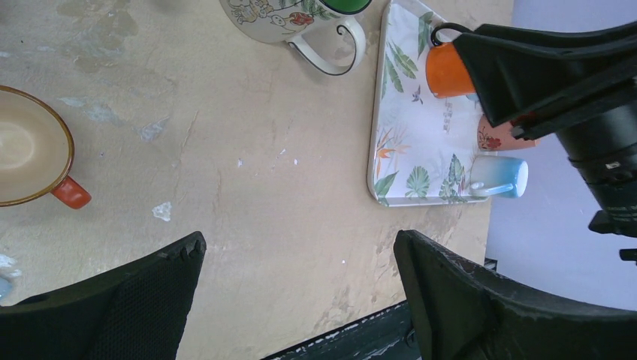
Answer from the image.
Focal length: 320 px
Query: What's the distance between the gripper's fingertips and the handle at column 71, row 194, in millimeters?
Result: approx 157 mm
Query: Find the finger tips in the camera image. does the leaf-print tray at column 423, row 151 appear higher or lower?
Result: Higher.
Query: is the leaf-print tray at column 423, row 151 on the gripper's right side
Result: yes
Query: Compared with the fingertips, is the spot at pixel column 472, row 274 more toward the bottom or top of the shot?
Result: Bottom.
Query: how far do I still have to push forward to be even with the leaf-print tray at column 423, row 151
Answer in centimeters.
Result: About 32.5 cm.
